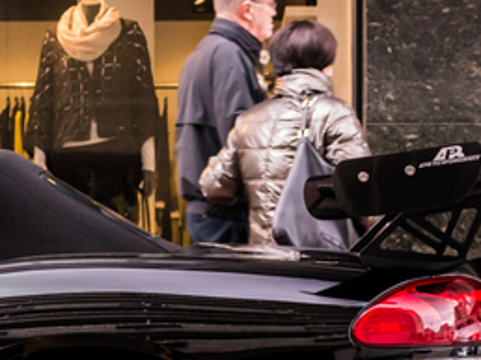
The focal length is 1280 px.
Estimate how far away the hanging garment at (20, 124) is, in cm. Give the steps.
Opposite edges: (18, 98), (23, 155)
Physical size: about 34.7 cm
Apparent size = sqrt((23 - 18)^2 + (155 - 98)^2) = 57 px
Depth = focal length * physical size / apparent size = 1280 * 34.7 / 57 = 779.2 cm
